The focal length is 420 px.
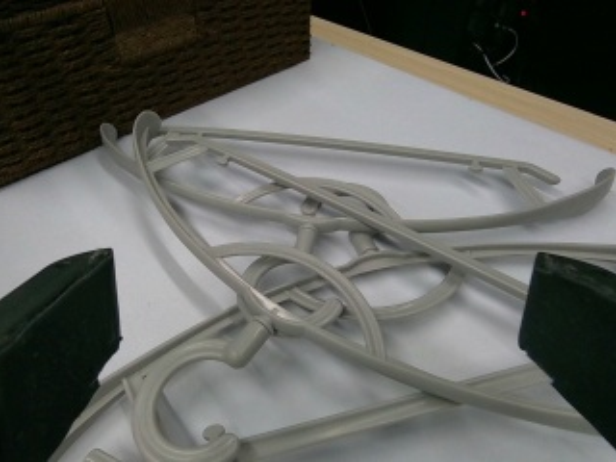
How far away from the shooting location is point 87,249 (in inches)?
11.78

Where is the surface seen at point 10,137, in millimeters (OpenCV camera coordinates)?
(-249, -78, 330)

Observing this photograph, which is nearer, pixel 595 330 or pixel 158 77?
pixel 595 330

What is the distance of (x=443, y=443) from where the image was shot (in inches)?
8.25

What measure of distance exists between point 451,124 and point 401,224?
0.554 feet

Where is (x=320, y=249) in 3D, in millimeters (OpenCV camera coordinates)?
(8, 13, 299)

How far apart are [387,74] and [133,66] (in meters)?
0.278

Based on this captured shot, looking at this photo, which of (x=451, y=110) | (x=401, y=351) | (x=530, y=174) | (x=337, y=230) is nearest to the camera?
(x=401, y=351)

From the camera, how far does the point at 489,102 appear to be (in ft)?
1.583

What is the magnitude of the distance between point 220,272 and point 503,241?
0.197m

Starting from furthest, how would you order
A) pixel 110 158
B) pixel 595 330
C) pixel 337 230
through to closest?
pixel 110 158 > pixel 337 230 > pixel 595 330

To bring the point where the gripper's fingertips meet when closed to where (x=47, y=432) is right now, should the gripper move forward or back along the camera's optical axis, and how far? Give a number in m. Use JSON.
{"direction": "back", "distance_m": 0.056}

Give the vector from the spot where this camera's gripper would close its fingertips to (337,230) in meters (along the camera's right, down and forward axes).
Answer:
(0.020, -0.007, 0.183)

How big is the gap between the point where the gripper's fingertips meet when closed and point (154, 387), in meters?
0.138

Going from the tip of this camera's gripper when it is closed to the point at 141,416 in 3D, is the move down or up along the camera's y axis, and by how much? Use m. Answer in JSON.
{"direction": "down", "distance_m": 0.081}

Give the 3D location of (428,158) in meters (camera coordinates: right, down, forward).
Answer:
(0.099, -0.060, 0.356)

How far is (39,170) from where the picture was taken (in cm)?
36.0

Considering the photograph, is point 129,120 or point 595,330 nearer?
point 595,330

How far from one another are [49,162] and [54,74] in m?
0.079

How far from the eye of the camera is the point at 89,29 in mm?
331

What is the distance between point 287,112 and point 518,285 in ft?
0.893

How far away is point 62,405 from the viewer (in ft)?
0.195

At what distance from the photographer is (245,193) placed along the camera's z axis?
1.105 ft

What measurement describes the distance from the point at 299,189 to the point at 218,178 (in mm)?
81

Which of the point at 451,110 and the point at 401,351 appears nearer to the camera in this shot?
the point at 401,351

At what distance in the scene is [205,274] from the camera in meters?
0.284

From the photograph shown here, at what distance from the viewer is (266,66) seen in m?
0.472
